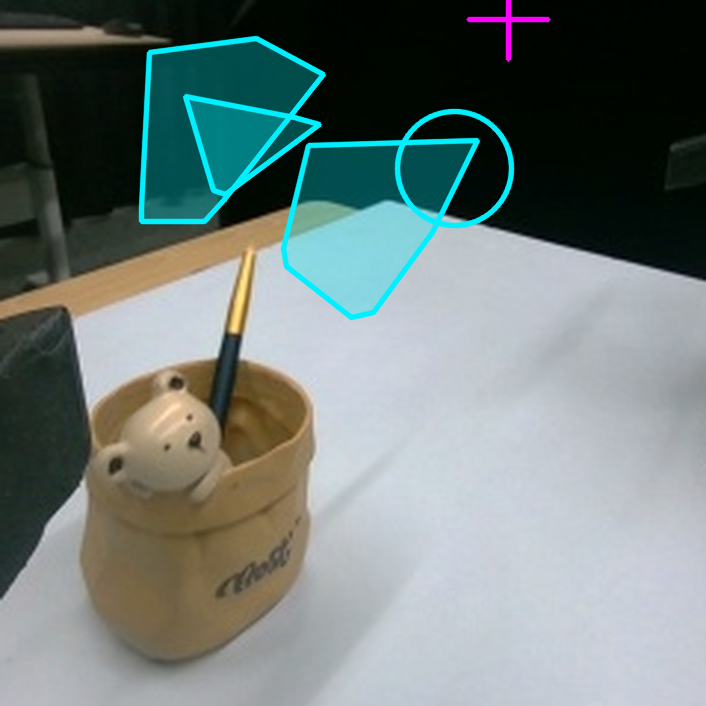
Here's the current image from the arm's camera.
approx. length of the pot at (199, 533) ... 10.6cm
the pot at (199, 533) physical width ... 7.5cm
